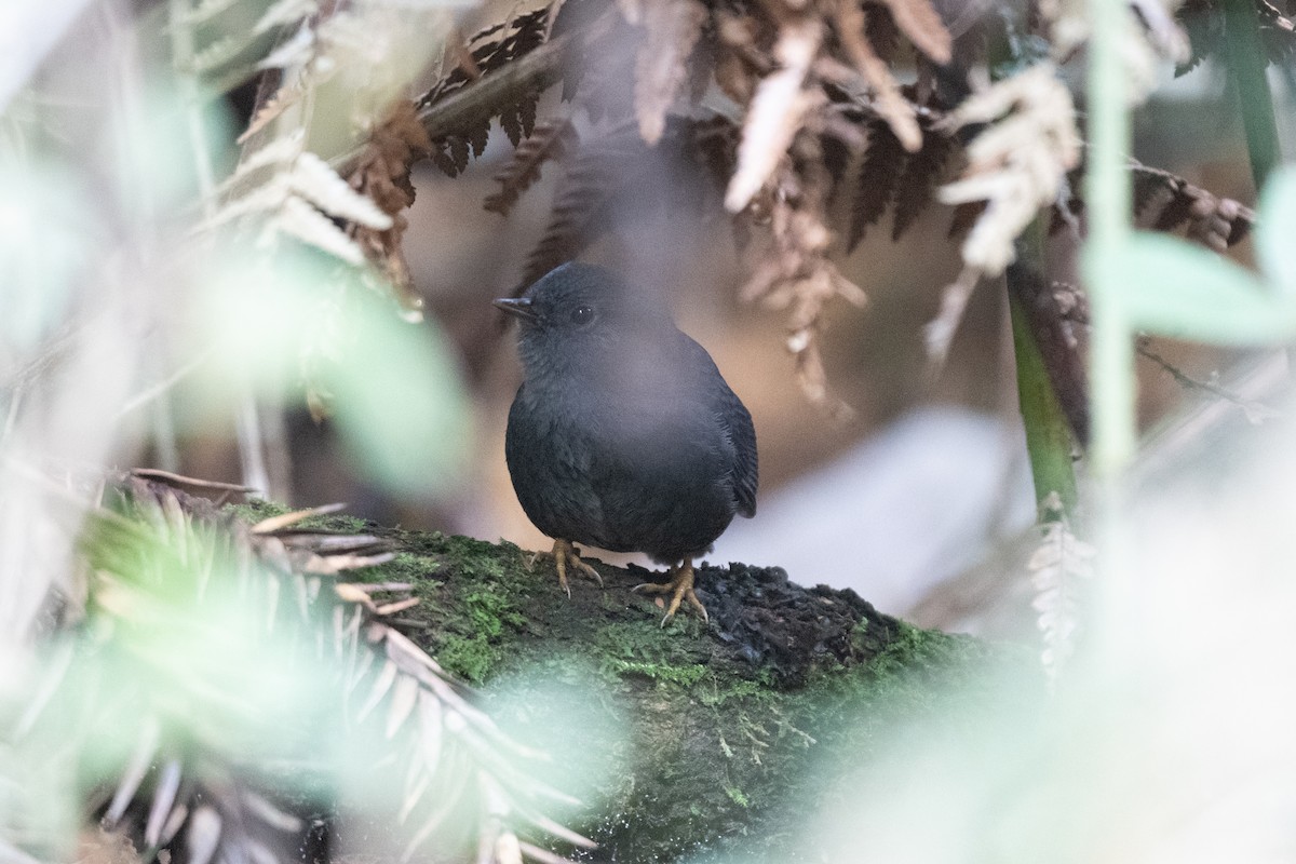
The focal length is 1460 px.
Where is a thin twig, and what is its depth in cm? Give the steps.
Location: (484, 96)
Endpoints: (336, 169), (571, 37)
Size in pixels = √((571 - 336)² + (169 - 37)²) = 270 px
Real size ≈ 7.1 cm
Depth = focal length × real size / size in pixels = 1460 × 7.1 / 270 = 38.4 cm
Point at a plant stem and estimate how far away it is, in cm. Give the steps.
Location: (1041, 414)
Endpoints: (1028, 229), (1062, 514)
Size in pixels = √((1062 - 1028)² + (514 - 229)²) = 287 px
Real size ≈ 8.4 cm
Depth = focal length × real size / size in pixels = 1460 × 8.4 / 287 = 42.7 cm
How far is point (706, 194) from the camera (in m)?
0.444
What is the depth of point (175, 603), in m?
0.265
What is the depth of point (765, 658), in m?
0.408
